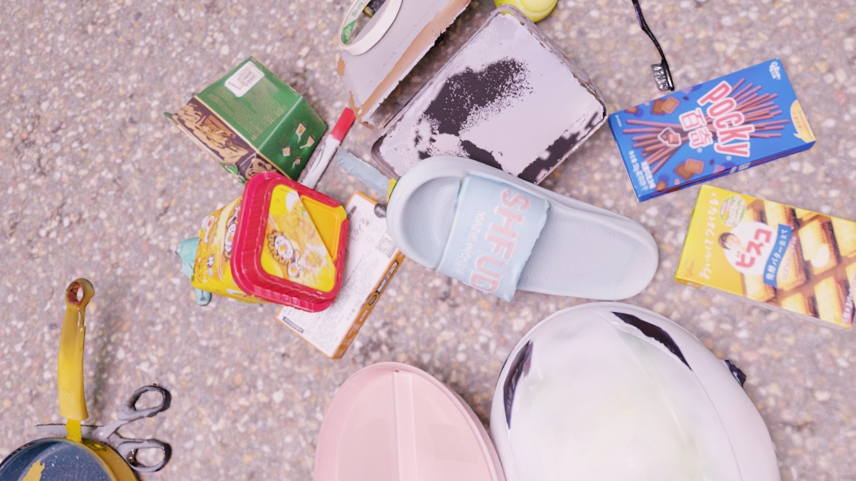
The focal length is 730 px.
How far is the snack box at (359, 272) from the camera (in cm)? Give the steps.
Edges: (383, 210), (303, 339)
Physical span ≈ 15.0 cm
Span in pixels = √((383 − 303)² + (339 − 210)²) = 152 px
Depth = focal length × physical span ÷ span in pixels = 730 × 15.0 ÷ 152 = 72.0 cm
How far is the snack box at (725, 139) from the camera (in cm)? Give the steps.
Edges: (623, 161), (800, 102)
Physical span ≈ 16.8 cm
Span in pixels = √((800 − 623)² + (161 − 102)²) = 187 px
Depth = focal length × physical span ÷ span in pixels = 730 × 16.8 ÷ 187 = 65.6 cm
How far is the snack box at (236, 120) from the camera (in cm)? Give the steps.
Edges: (201, 91), (298, 177)
Physical span ≈ 13.3 cm
Span in pixels = √((298 − 201)² + (177 − 91)²) = 130 px
Depth = focal length × physical span ÷ span in pixels = 730 × 13.3 ÷ 130 = 74.7 cm
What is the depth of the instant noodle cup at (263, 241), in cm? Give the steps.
Edges: (178, 248), (347, 248)
Physical span ≈ 16.0 cm
Span in pixels = 347 − 178 = 169 px
Depth = focal length × physical span ÷ span in pixels = 730 × 16.0 ÷ 169 = 69.1 cm
